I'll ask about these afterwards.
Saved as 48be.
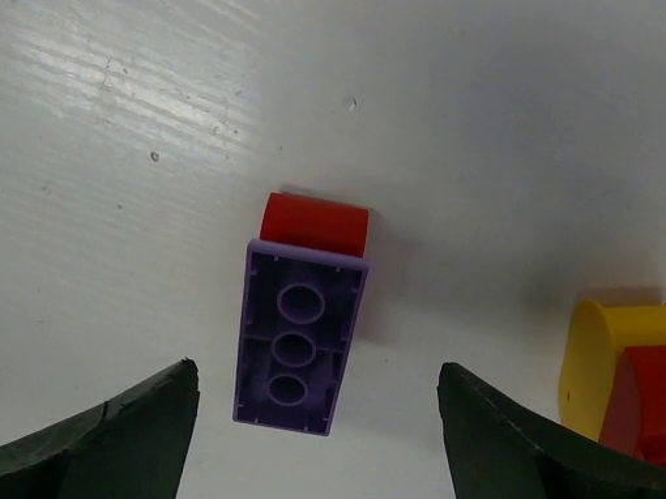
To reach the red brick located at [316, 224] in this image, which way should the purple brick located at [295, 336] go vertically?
up
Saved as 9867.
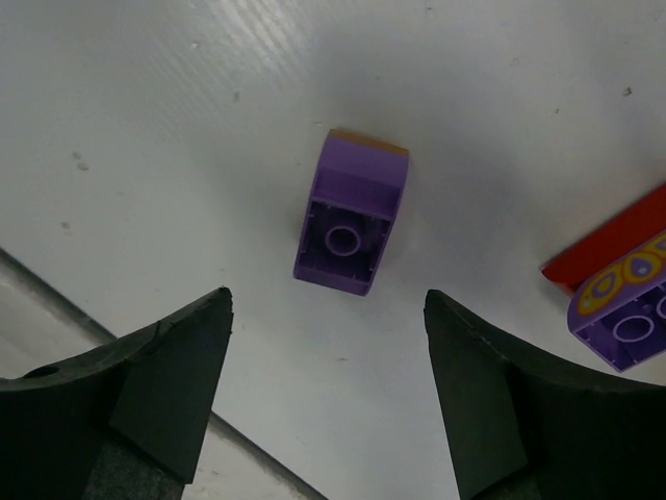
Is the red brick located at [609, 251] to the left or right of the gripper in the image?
right
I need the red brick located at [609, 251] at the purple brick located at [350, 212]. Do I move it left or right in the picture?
left
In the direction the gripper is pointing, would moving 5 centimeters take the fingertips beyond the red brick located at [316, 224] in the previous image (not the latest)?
Yes.
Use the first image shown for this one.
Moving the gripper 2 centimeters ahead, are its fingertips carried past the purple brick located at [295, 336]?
Yes.
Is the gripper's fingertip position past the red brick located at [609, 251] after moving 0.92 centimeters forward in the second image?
No.
